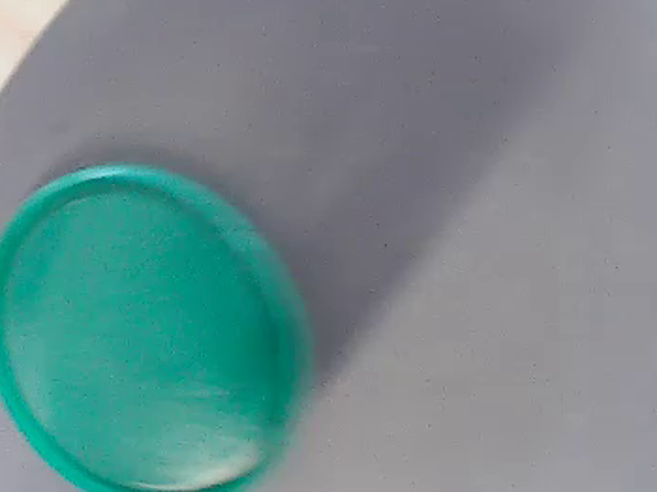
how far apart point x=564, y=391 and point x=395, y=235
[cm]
Around 6.2 cm.

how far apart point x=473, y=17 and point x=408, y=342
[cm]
Around 8.4 cm.

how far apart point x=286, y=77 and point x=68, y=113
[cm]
Around 5.9 cm.

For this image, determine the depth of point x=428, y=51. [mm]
Roughly 122 mm from the viewpoint.

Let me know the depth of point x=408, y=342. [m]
It's 0.118 m away.

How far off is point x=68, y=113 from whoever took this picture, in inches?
Roughly 4.8 in from the viewpoint.

